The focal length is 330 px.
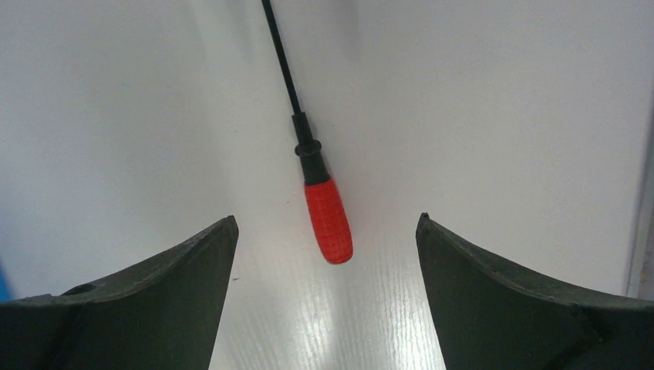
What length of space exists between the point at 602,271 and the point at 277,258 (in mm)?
241

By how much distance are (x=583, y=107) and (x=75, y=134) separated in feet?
1.013

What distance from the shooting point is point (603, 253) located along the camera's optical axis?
0.239 metres

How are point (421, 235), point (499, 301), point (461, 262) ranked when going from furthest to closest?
point (421, 235) > point (461, 262) > point (499, 301)

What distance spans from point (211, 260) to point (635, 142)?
0.258 metres

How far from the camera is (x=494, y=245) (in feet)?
0.770

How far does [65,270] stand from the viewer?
0.236 meters

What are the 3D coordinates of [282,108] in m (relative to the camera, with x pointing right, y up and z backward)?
(-0.028, 0.045, -0.197)

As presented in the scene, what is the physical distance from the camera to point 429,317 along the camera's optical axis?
25.8cm

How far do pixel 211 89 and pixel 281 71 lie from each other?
4.2cm

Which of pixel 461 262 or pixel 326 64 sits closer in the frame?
pixel 461 262

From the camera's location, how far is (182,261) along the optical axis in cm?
9.3

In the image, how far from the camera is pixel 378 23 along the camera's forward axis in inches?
7.11

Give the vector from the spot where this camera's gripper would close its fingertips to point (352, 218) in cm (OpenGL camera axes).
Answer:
(1.7, -0.6, -7.5)

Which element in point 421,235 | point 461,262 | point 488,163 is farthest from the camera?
point 488,163

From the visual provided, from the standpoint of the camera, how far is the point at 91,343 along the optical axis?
5.8cm

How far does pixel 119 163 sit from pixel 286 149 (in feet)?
0.348

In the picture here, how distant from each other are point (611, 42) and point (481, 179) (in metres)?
0.102

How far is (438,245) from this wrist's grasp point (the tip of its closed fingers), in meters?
0.051

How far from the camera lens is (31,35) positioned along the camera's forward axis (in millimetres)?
180

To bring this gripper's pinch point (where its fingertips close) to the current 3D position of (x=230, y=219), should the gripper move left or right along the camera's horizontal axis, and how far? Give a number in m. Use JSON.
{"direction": "left", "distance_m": 0.040}

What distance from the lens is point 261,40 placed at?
18.3 cm

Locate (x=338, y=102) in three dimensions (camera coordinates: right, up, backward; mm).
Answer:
(5, 49, -196)

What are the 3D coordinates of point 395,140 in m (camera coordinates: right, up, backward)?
(0.040, 0.027, -0.205)

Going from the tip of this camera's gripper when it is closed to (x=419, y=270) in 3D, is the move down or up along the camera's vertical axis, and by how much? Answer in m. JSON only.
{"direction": "down", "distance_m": 0.046}

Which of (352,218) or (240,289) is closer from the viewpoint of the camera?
(352,218)

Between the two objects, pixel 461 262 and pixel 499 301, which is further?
pixel 461 262
